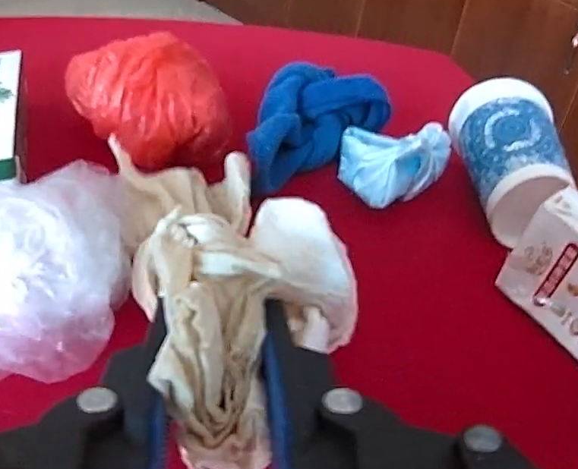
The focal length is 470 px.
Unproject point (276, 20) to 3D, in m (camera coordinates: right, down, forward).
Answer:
(-0.033, -0.869, 1.743)

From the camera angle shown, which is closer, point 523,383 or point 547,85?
point 523,383

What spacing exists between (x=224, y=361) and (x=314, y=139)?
0.17 meters

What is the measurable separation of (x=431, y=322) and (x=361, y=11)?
1.43 metres

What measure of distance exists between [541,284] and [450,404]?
7.4 centimetres

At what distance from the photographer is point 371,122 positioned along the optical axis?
0.819 feet

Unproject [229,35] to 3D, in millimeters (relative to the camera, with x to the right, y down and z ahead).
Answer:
(-54, -195, 421)

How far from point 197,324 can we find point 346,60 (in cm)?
38.0

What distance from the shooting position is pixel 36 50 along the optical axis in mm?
332

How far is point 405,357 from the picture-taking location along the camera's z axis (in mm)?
171

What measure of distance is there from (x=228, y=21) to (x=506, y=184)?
2016mm

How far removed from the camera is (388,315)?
186 millimetres

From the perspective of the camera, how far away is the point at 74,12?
5.838 ft

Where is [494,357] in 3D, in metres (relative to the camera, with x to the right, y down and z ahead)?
(0.087, 0.052, 0.177)

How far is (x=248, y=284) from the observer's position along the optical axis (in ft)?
0.37

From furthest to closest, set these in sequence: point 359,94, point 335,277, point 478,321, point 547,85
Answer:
point 547,85 > point 359,94 > point 478,321 > point 335,277

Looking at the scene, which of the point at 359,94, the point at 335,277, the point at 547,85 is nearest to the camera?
the point at 335,277

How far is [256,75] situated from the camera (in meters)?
0.35

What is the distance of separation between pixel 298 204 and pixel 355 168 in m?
0.08

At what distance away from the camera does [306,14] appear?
1592 millimetres

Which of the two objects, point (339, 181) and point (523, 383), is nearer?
point (523, 383)

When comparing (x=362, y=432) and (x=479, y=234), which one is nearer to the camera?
(x=362, y=432)

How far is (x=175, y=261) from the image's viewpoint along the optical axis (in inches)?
4.27
